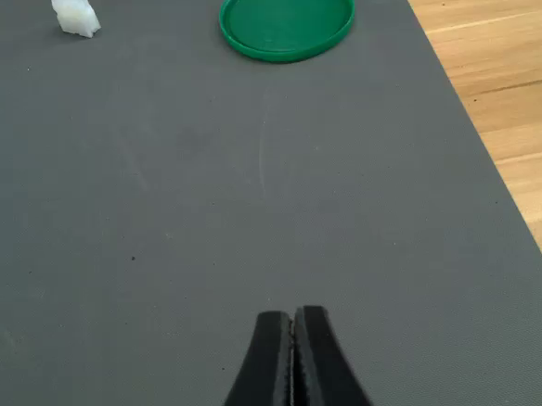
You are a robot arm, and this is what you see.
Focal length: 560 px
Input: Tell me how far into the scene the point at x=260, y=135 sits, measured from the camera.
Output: approximately 31.7 centimetres
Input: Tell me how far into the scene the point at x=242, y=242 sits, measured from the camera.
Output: approximately 27.5 centimetres
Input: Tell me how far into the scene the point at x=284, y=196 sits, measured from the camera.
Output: approximately 28.9 centimetres
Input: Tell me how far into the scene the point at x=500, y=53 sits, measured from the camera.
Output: approximately 33.9 centimetres
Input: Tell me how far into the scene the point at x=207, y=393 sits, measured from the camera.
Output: approximately 23.3 centimetres
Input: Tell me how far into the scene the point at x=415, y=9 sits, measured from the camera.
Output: approximately 37.1 centimetres
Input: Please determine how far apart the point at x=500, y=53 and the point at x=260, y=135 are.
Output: approximately 15.3 centimetres
